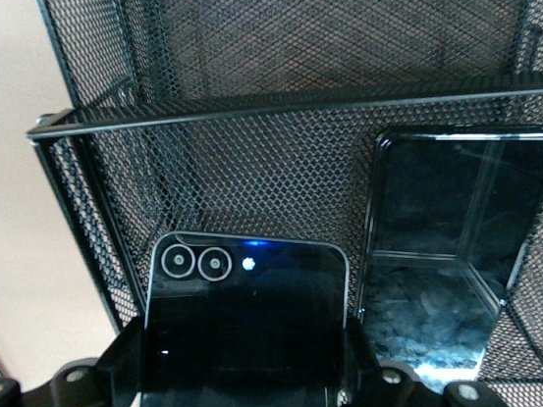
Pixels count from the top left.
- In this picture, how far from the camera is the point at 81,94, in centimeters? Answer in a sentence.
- The camera is 15.3 cm from the point at 81,94.
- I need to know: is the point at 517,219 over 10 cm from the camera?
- yes
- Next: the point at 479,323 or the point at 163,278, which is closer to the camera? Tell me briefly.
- Looks like the point at 163,278.
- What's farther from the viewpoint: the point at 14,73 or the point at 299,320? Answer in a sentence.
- The point at 14,73 is the farther one.
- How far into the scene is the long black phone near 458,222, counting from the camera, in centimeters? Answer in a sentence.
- That's 16.3 cm.
